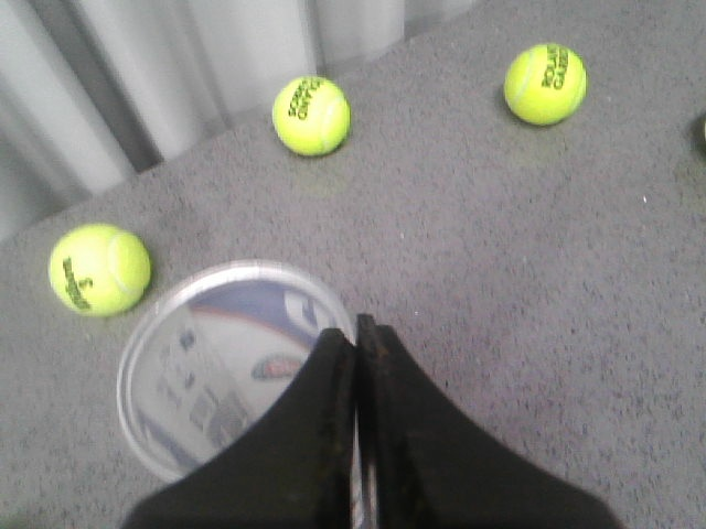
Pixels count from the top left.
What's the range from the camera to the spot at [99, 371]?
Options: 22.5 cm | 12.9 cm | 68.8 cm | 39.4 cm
39.4 cm
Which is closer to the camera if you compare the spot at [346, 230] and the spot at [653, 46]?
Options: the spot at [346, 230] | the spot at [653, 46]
the spot at [346, 230]
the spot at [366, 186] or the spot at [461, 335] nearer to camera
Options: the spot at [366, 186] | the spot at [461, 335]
the spot at [461, 335]
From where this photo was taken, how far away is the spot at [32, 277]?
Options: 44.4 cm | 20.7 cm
44.4 cm
